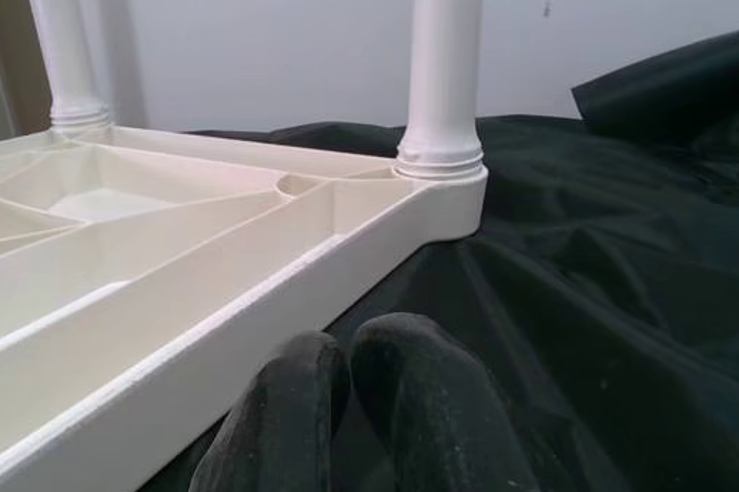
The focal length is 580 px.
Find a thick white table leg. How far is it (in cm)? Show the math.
Position in the image: (79, 109)
Endpoints: (39, 44), (84, 36)
Apparent span = √((84 - 39)² + (44 - 36)²) = 46 px
Real span ≈ 3.9 cm
Distance = focal length · real span / apparent span = 580 · 3.9 / 46 = 49.2 cm
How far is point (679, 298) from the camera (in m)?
0.206
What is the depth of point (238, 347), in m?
0.179
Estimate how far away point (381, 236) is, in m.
0.254
